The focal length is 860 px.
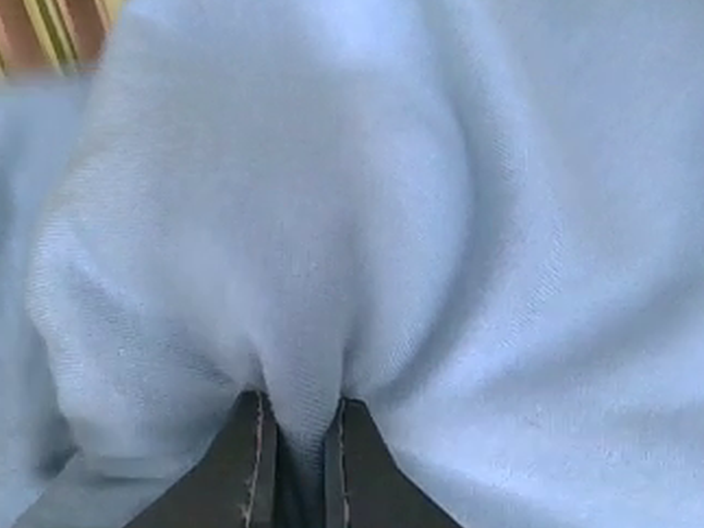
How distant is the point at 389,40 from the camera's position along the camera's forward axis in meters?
0.148

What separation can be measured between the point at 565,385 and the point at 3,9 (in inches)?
5.67

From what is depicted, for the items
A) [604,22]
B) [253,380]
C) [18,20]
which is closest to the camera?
[253,380]

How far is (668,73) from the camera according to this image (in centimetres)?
15.3

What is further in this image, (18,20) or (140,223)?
(18,20)

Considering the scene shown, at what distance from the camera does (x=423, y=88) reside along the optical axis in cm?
14.7

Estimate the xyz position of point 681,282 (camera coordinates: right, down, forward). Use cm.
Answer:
(5.7, 0.3, 14.8)

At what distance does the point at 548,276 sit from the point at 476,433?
2.9 centimetres

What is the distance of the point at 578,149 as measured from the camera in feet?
0.486

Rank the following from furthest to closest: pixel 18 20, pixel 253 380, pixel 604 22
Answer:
1. pixel 18 20
2. pixel 604 22
3. pixel 253 380

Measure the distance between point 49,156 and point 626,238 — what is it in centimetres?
11.5

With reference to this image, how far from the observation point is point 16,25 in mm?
190

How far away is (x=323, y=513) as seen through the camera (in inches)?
4.70

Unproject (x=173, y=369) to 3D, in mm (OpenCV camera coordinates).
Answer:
(-29, 17, 138)

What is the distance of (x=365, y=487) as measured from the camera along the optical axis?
0.098m

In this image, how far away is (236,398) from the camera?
143mm

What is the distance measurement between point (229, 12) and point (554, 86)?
5.8cm

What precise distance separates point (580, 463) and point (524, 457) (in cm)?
1.0

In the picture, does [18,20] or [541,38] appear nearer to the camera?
[541,38]

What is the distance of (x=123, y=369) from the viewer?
0.137 m

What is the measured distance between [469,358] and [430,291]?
0.044ft

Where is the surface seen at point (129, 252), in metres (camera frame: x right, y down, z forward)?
(-0.037, -0.002, 0.139)
